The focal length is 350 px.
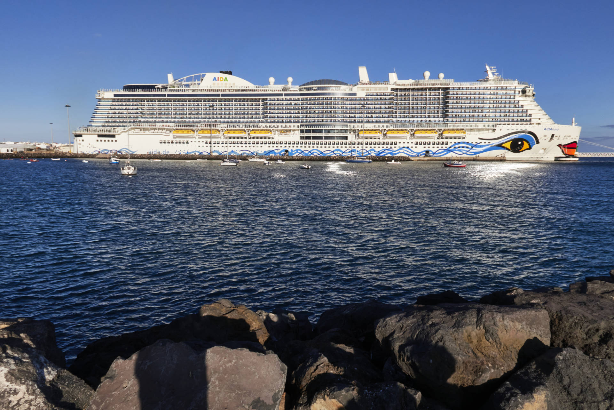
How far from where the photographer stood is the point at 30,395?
4.64 metres

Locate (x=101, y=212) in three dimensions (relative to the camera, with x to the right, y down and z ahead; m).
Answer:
(-17.24, 0.62, 29.27)

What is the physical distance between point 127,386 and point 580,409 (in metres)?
6.14

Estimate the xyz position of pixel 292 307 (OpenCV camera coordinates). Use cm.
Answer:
(-55, 387, 1314)

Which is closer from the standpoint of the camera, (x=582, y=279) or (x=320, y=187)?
(x=582, y=279)

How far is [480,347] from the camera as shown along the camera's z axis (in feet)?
18.7

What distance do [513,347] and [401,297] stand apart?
27.5ft

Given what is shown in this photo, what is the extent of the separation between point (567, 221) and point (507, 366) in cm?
2834

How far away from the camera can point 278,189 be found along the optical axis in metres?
43.2

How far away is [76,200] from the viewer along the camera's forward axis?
34.7 metres

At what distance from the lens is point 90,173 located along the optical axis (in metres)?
61.5

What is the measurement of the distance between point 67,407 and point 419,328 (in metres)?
5.55

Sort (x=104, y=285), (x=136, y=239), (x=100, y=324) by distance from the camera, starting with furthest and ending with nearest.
(x=136, y=239) → (x=104, y=285) → (x=100, y=324)

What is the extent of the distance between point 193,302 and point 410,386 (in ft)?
31.7

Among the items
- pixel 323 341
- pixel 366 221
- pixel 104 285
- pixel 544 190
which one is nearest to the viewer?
pixel 323 341

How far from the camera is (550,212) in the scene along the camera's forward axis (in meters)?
31.4

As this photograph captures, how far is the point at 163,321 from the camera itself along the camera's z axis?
11.9m

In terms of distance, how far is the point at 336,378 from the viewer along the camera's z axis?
18.4ft

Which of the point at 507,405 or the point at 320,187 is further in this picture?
the point at 320,187

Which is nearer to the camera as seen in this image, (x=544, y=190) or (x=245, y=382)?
(x=245, y=382)

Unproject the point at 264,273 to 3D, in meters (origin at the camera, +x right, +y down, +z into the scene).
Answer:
(-1.99, 3.21, 16.38)

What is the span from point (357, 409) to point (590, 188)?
57646 millimetres

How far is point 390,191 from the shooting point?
42.7 m
